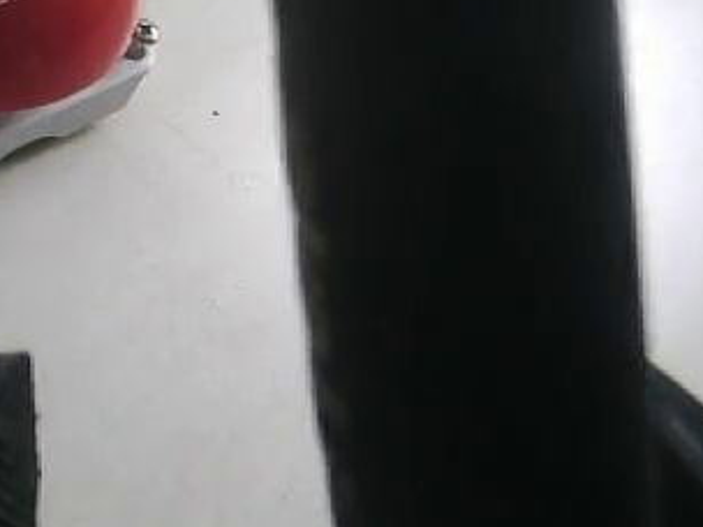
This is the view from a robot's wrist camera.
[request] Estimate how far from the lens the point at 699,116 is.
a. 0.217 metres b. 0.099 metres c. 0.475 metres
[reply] c
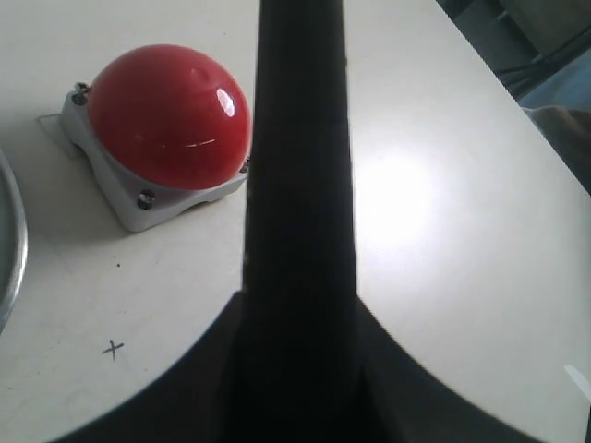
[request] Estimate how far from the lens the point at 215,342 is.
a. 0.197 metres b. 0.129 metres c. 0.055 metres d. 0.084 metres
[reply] d
